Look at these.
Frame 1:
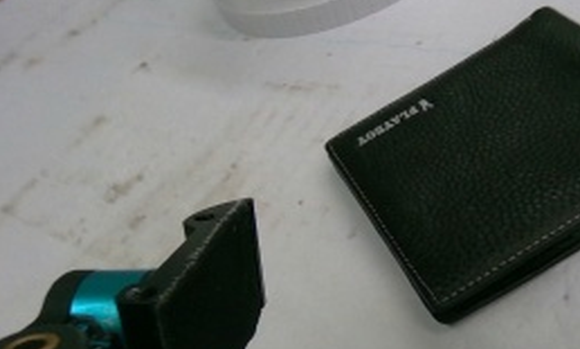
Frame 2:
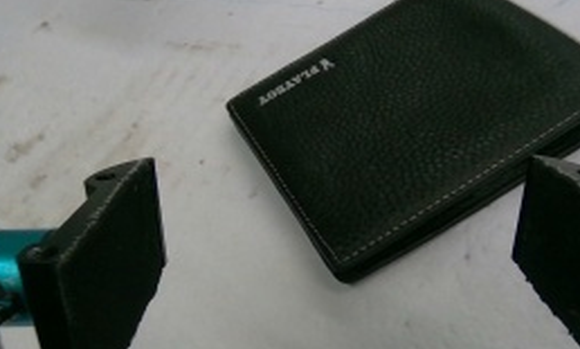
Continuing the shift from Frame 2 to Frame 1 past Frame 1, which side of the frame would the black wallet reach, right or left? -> right
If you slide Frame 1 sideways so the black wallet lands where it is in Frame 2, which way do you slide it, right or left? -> left
